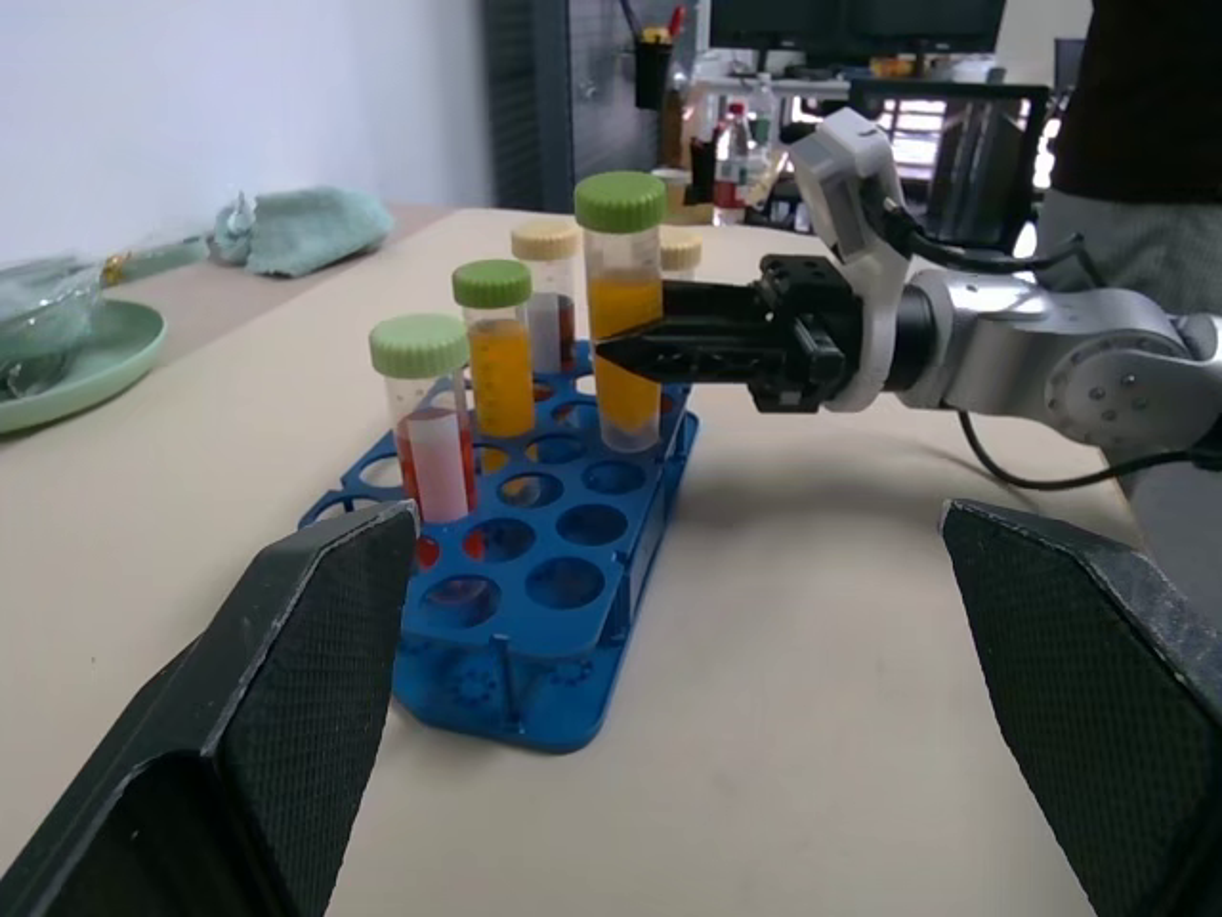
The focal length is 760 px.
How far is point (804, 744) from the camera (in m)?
0.25
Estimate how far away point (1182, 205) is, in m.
0.89
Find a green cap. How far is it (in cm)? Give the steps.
Pixel: (617, 201)
Edges: (575, 203), (665, 203)
Size in the image = 665 - 575 = 90 px
Physical size ≈ 3.3 cm
Distance from the camera = focal length * physical size / size in the image = 760 * 3.3 / 90 = 27.9 cm
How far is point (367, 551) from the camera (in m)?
0.09
